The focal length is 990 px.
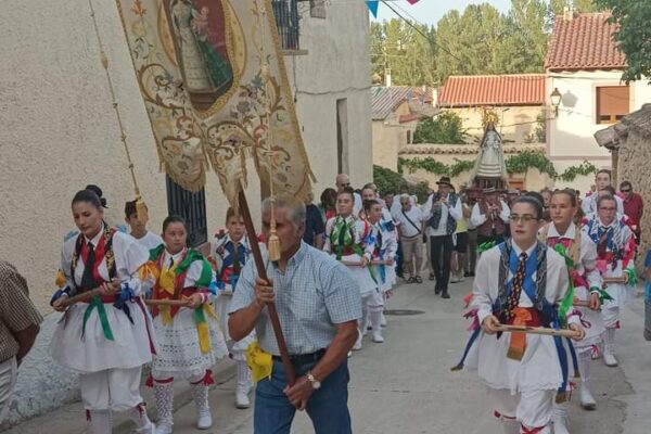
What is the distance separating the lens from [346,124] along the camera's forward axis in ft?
63.8

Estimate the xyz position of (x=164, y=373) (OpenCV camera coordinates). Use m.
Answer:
(-1.27, 1.24, 7.81)

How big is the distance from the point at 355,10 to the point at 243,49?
610 inches

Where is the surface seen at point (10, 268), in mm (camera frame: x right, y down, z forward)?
(-1658, 271, 5207)

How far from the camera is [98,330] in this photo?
269 inches

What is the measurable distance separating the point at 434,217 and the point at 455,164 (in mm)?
23308

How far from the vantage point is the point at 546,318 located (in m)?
6.29

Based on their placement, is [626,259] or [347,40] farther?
[347,40]

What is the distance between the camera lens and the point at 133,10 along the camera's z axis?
215 inches

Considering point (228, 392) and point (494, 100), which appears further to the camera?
point (494, 100)

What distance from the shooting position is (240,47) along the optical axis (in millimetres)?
5098

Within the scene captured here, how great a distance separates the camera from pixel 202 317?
798 cm

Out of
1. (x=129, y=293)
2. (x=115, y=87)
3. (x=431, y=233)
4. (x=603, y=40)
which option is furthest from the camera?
(x=603, y=40)

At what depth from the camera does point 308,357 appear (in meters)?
4.94

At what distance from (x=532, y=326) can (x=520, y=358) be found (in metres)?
0.22

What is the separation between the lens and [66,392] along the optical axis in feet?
28.7

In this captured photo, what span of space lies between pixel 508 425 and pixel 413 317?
24.4ft

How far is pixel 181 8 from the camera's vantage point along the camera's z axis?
5.11 metres

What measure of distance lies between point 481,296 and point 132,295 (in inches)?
94.3

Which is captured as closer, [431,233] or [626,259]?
[626,259]

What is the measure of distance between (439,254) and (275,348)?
11630 mm

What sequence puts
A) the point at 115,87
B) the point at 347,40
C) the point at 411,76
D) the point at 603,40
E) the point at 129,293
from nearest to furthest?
the point at 129,293 < the point at 115,87 < the point at 347,40 < the point at 603,40 < the point at 411,76

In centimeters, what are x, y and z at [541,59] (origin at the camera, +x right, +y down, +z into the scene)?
(1497, -1092, 6844)
